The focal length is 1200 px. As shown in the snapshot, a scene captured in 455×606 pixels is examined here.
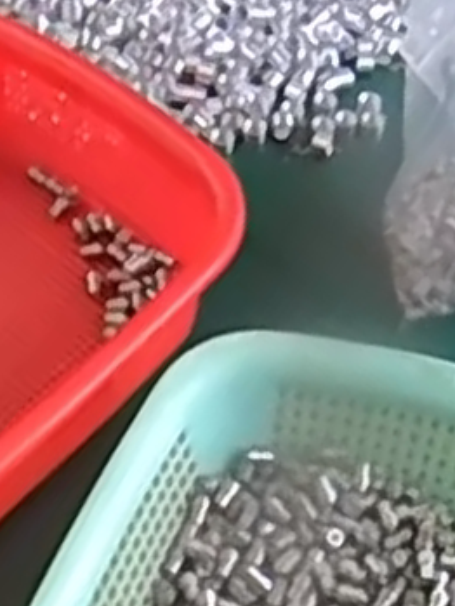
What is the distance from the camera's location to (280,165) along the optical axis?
0.594m

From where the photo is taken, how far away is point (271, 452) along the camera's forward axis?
0.453m

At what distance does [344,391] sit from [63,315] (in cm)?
14.2

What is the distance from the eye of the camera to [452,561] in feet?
1.419

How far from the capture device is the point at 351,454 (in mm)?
446

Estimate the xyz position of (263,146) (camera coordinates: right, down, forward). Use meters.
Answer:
(0.018, -0.078, 0.596)

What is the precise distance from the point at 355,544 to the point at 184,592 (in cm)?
6.1

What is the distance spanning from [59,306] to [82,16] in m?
0.179

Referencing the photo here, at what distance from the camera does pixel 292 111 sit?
0.599m

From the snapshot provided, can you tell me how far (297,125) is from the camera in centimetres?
59.5

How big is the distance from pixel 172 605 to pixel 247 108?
0.263 meters

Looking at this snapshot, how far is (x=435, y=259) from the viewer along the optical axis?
1.735 ft

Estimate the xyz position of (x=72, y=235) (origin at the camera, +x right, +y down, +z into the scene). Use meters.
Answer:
(-0.070, -0.031, 0.542)

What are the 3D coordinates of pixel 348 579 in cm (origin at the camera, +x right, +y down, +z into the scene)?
(4.2, 9.5, 42.8)

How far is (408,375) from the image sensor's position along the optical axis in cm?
42.1

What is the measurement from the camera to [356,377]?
0.425 meters
